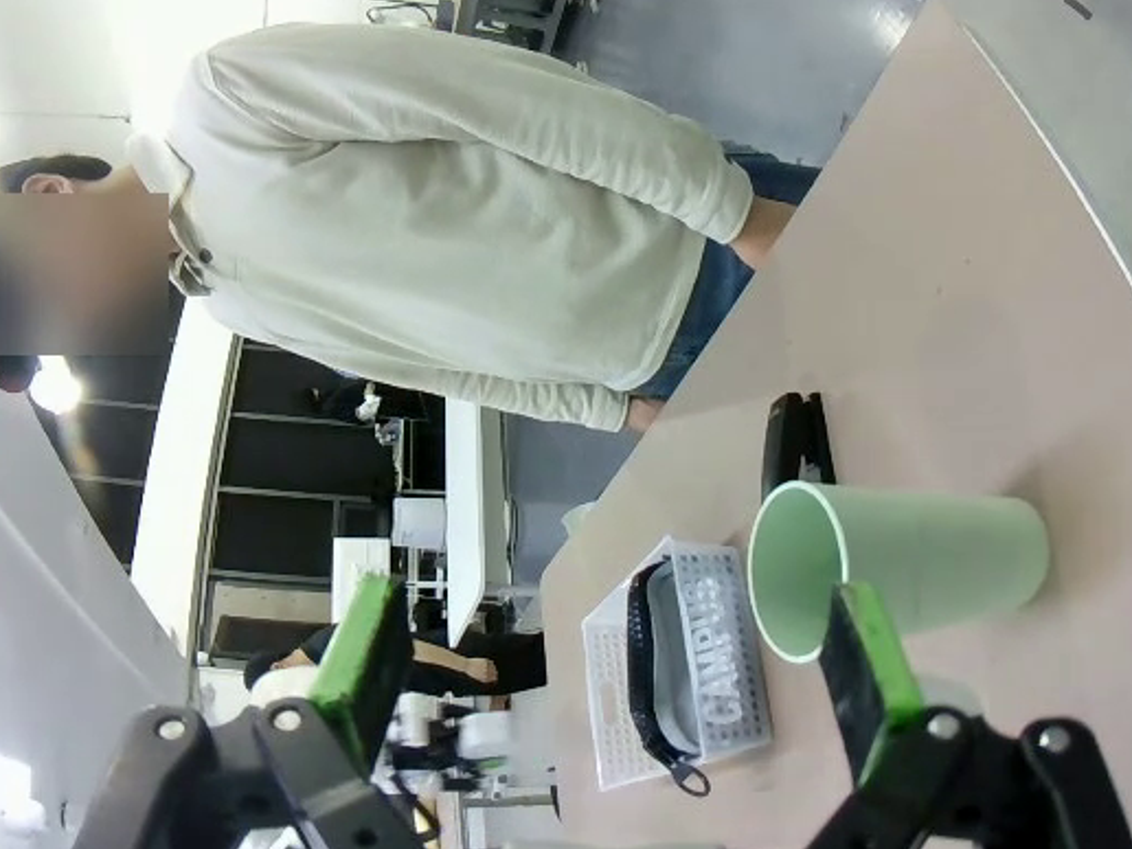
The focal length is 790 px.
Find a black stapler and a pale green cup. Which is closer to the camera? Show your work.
Black stapler: at (799, 446), depth ≈ 59.0 cm
Pale green cup: at (898, 567), depth ≈ 33.1 cm
Depths: 33.1 < 59.0
Answer: pale green cup
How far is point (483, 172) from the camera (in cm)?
81.6
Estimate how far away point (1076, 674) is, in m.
0.343
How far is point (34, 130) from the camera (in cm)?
436.5
